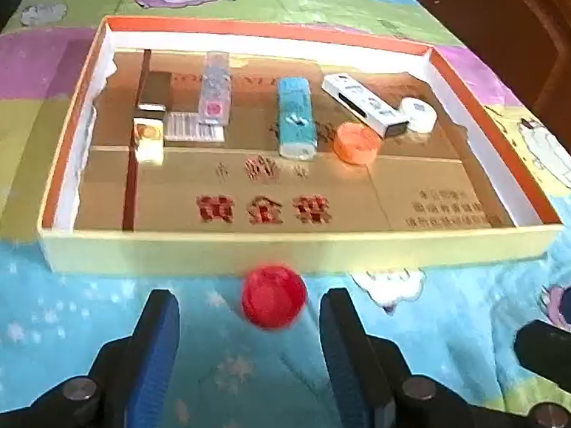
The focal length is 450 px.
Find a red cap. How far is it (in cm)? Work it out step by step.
Location: (272, 289)
Edge pixels: (241, 297), (306, 297)
Span in the image = 306 - 241 = 65 px
Physical span: about 3.0 cm
Depth = focal length * physical span / span in the image = 450 * 3.0 / 65 = 20.8 cm
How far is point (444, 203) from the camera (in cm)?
28.1
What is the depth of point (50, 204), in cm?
20.1
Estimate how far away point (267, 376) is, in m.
0.187
